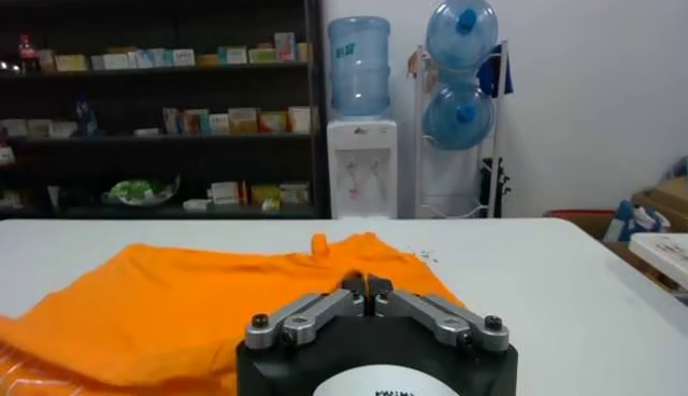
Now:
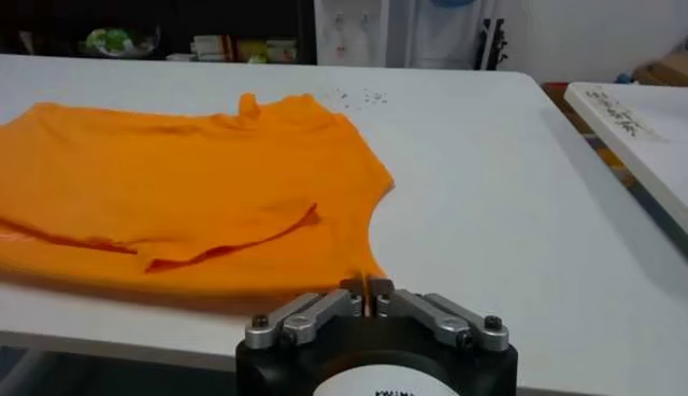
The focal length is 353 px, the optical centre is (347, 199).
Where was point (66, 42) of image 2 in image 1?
[90, 194]
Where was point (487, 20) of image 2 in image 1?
[488, 160]
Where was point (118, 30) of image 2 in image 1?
[142, 182]
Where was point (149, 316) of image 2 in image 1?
out of view
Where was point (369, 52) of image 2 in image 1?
[380, 192]
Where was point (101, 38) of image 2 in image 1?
[124, 189]
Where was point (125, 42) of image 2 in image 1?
[146, 192]
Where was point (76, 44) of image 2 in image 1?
[100, 195]
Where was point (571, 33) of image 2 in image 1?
[565, 166]
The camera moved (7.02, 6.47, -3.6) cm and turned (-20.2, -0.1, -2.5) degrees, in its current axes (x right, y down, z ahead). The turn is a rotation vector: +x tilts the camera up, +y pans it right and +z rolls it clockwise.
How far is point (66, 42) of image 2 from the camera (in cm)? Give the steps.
In image 1: (90, 194)
Lens distortion: small
With the camera's turn undone = (90, 194) rotated by (20.2, 0.1, 2.5) degrees = (74, 51)
Disparity in y = 51 − 42 = 9 px, too small to triangulate
Estimated depth ≈ 178.5 cm
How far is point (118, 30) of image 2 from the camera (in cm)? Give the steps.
In image 1: (142, 182)
Lens distortion: small
With the camera's turn undone = (142, 182) rotated by (20.2, 0.1, 2.5) degrees = (128, 39)
Disparity in x = 128 − 118 = 10 px
Pixels from centre = 128 − 347 = -219 px
Depth = (focal length × move right − pixels from centre × move ahead) ÷ disparity = (353 × 7.02 − (-219) × (-3.6)) ÷ 10 = (2478.06 − 788.4) ÷ 10 = 1689.66 ÷ 10 = 169.0 cm
